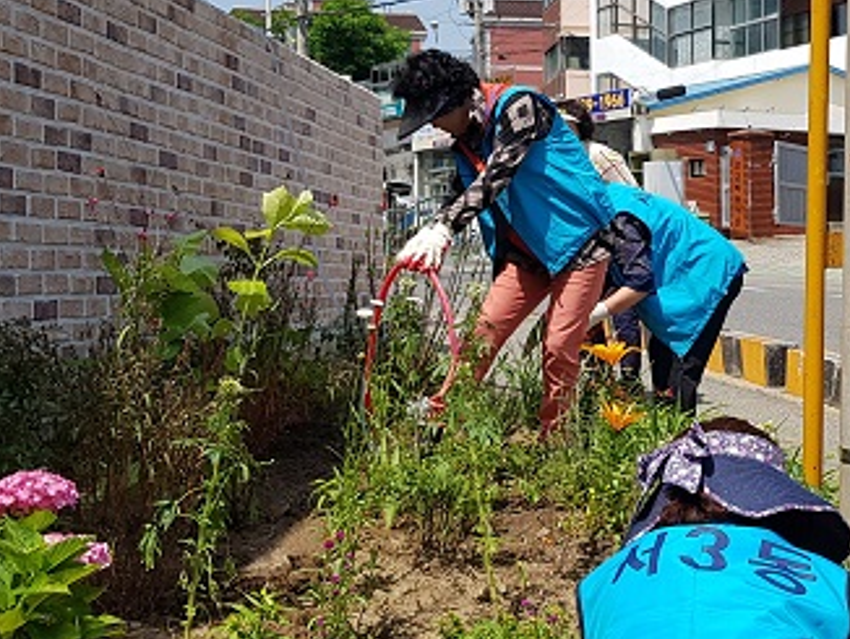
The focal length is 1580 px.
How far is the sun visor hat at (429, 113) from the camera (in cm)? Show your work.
Endpoints: (398, 124), (472, 89)
Actual size ≈ 24.7 cm
Size in the image = √((472 - 398)² + (124 - 89)²) = 82 px
Distance from the camera = focal length × actual size / size in the image = 1580 × 24.7 / 82 = 475.9 cm
